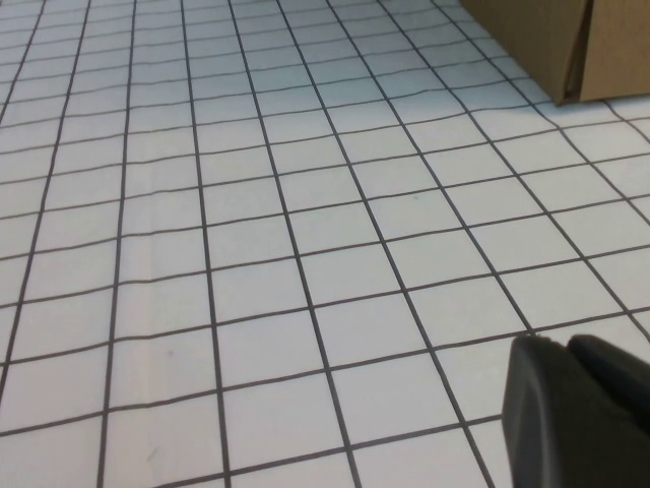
**Which is more close to camera, the point near [306, 255] or the spot at [176, 170]? Reply in plain English.**
Going with the point near [306, 255].

**Depth estimate for the spot at [436, 131], please. Reply in plain English.**
Depth: 0.432 metres.

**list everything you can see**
white surface with black grid, brown cardboard item, dark gripper part

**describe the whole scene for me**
A white surface marked with a grid of black lines fills most of the view. Something brown that looks like cardboard sits on it at the top right, and a dark, blurry part, likely the gripper, shows at the bottom right. The rest of the grid is clear.

**please estimate depth for the spot at [362, 281]
Reply in plain English.**
I'd estimate 0.324 metres.

**How far off is the spot at [464, 410] from whoever took this picture? Reply in plain English.**
Somewhere near 0.261 metres.

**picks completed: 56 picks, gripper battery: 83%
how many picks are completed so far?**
56 picks are completed so far.

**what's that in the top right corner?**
a brown cardboard box, by the look of it

